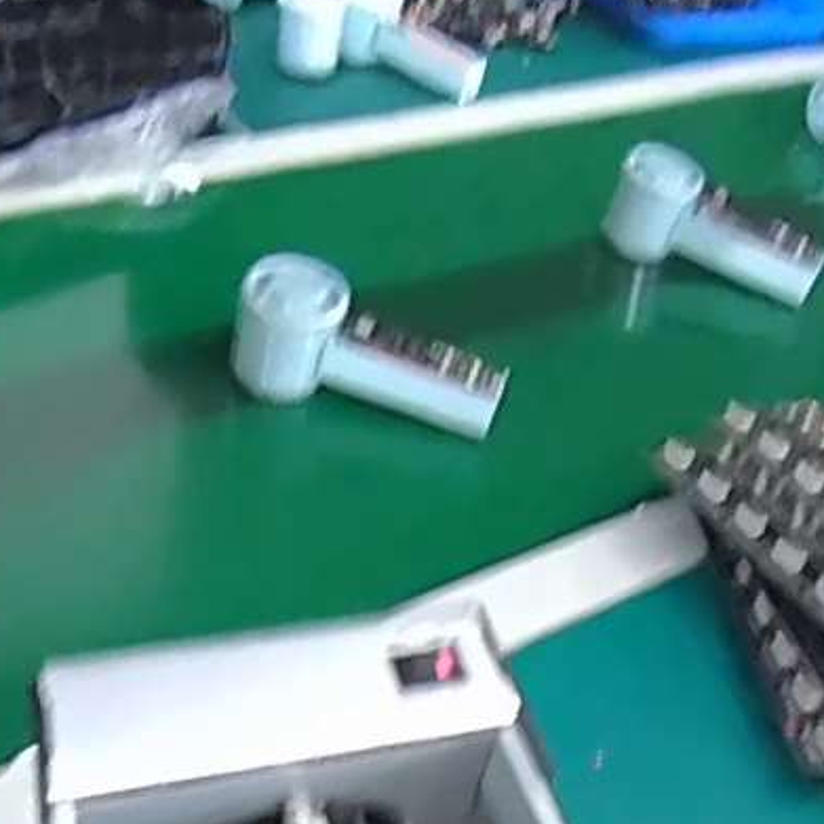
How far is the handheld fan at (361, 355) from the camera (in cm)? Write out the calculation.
Edges: (234, 324), (509, 373)
Physical size ≈ 15.3 cm
Size in the image = √((509 − 234)² + (373 − 324)²) = 279 px
Focal length ≈ 1200 px
Depth = focal length × physical size ÷ size in the image = 1200 × 15.3 ÷ 279 = 65.8 cm
